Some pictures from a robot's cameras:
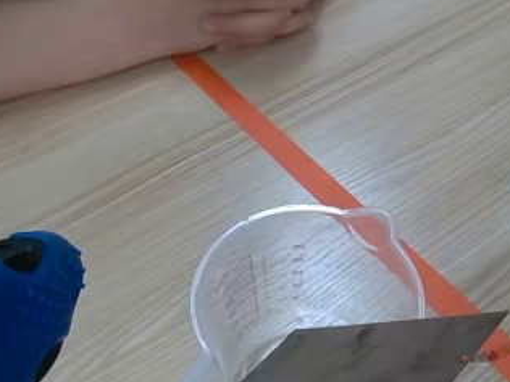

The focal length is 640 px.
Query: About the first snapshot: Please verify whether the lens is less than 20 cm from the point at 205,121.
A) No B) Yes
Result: A) No
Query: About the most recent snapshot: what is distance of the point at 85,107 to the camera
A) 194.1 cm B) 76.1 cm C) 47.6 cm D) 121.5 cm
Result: C) 47.6 cm
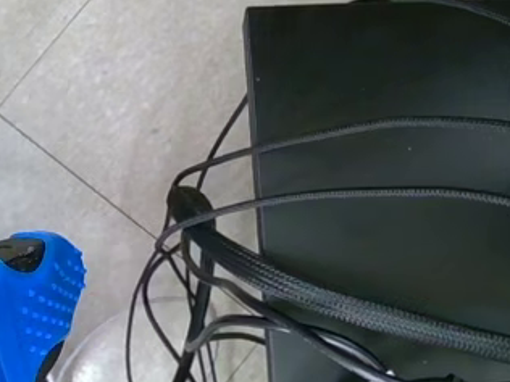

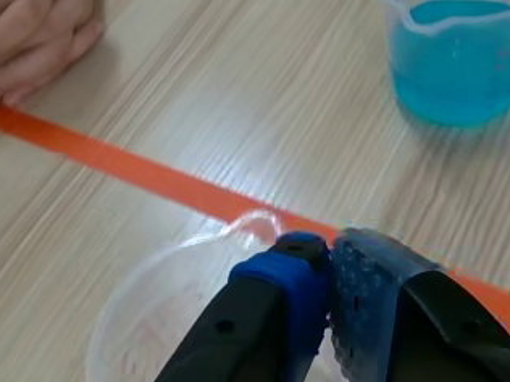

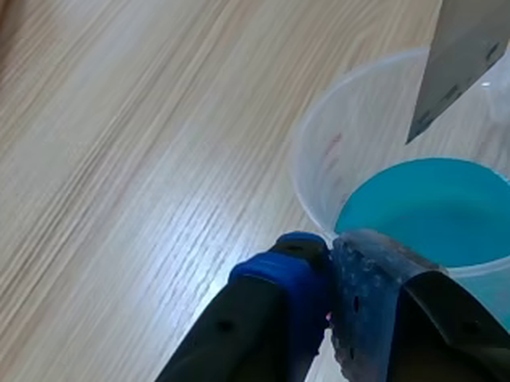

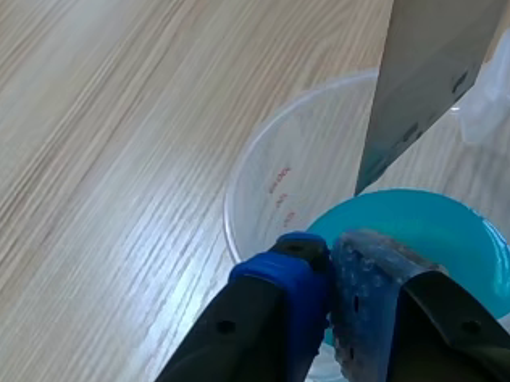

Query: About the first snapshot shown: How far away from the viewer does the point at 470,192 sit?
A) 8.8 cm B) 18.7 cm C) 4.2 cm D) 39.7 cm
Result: D) 39.7 cm
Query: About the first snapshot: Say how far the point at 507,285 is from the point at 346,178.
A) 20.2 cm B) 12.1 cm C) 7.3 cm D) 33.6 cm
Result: B) 12.1 cm
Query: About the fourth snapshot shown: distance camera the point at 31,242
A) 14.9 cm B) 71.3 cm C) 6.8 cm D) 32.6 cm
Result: D) 32.6 cm
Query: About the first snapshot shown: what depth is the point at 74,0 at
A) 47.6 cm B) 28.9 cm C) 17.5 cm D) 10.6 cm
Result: A) 47.6 cm
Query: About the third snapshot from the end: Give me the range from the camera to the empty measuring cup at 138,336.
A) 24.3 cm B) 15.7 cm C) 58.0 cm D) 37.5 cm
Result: A) 24.3 cm
